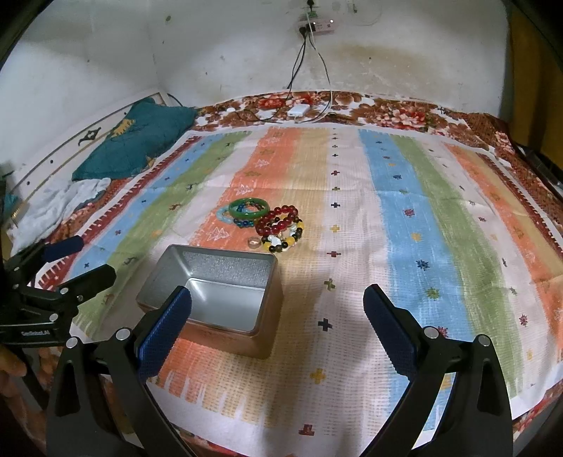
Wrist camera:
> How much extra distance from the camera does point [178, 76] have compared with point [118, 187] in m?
Looks like 0.378 m.
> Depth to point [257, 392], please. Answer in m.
0.167 m or so.
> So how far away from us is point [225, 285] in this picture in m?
That's 0.273 m.
